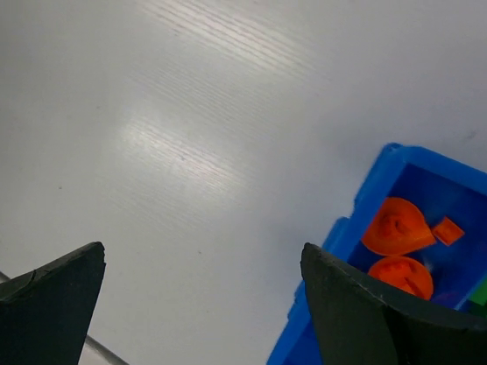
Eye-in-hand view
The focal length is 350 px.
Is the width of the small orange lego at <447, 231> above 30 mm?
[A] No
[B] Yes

A

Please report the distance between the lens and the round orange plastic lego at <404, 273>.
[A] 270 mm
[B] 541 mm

A

